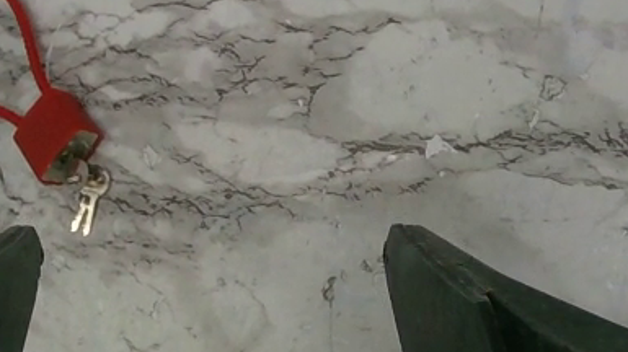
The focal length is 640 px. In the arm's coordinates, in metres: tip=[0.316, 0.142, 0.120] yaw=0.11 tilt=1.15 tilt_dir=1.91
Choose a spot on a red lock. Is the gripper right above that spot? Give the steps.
Red lock: pixel (59, 137)
Going straight down, the gripper lands at: (344, 259)
Error right in the picture: about -0.121 m
Error up in the picture: about 0.057 m
Picture right, in the arm's axes = (cos(yaw), sin(yaw)) = (cos(0.11), sin(0.11)) = (0.994, 0.110)
Picture up, in the arm's axes = (-sin(yaw), cos(yaw)) = (-0.110, 0.994)
Move = error right * picture right + error up * picture up = -0.121 * (0.994, 0.110) + 0.057 * (-0.110, 0.994) = (-0.127, 0.043) m
Goal = tip + move = (0.316, 0.142) + (-0.127, 0.043) = (0.189, 0.185) m
Length of the move = sqrt((-0.127)^2 + 0.043^2) = 0.134 m
Lined up (within 0.02 m)? 0.134 >= 0.02, so no
